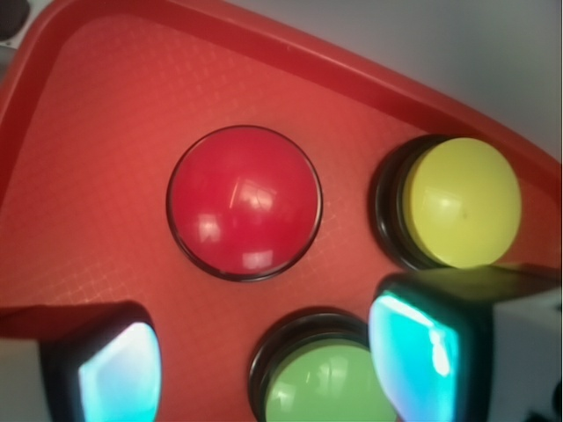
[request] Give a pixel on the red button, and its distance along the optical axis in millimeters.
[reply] (244, 203), 136 millimetres
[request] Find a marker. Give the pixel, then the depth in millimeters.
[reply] No marker in view
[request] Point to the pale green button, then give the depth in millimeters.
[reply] (320, 387), 140 millimetres
